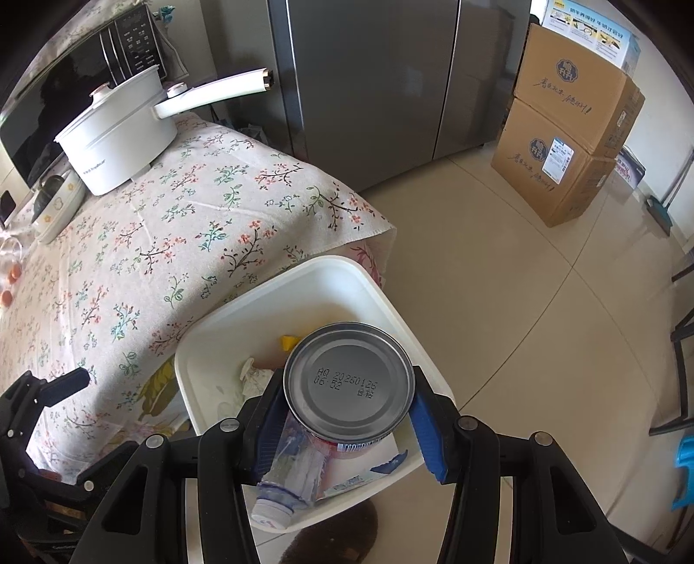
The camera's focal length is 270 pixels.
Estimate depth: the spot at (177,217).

25.6 centimeters

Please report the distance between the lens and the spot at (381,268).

45.5 centimeters

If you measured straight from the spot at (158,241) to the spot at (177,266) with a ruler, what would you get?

6.1 centimeters

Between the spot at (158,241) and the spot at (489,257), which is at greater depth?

the spot at (489,257)

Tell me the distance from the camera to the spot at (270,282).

26.7 centimeters

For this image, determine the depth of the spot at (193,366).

24.5 centimeters

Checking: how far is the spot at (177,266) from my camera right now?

22.1 centimeters

